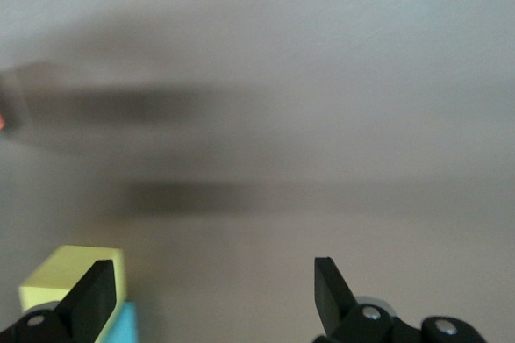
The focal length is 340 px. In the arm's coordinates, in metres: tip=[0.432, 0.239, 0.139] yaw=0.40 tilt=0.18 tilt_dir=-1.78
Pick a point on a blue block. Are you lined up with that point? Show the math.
Blue block: at (122, 335)
Spot straight below the gripper: (240, 165)
Error right in the picture ~ -0.116 m
Error up in the picture ~ -0.172 m
Picture right, in the arm's axes = (cos(yaw), sin(yaw)) = (cos(0.40), sin(0.40)) = (0.921, 0.389)
Picture up, in the arm's axes = (-sin(yaw), cos(yaw)) = (-0.389, 0.921)
Move = error right * picture right + error up * picture up = -0.116 * (0.921, 0.389) + (-0.172) * (-0.389, 0.921) = (-0.040, -0.204) m
New position = tip + move = (0.432, 0.239) + (-0.040, -0.204) = (0.392, 0.035) m
Distance to move = sqrt((-0.040)**2 + (-0.204)**2) = 0.208 m
Lined up (within 0.02 m)? 0.208 >= 0.02, so no
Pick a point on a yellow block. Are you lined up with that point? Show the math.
Yellow block: at (52, 282)
Spot straight below the gripper: (240, 165)
Error right in the picture ~ -0.155 m
Error up in the picture ~ -0.087 m
Picture right, in the arm's axes = (cos(yaw), sin(yaw)) = (cos(0.40), sin(0.40)) = (0.921, 0.389)
Picture up, in the arm's axes = (-sin(yaw), cos(yaw)) = (-0.389, 0.921)
Move = error right * picture right + error up * picture up = -0.155 * (0.921, 0.389) + (-0.087) * (-0.389, 0.921) = (-0.109, -0.140) m
New position = tip + move = (0.432, 0.239) + (-0.109, -0.140) = (0.323, 0.099) m
Distance to move = sqrt((-0.109)**2 + (-0.140)**2) = 0.177 m
Lined up (within 0.02 m)? 0.177 >= 0.02, so no
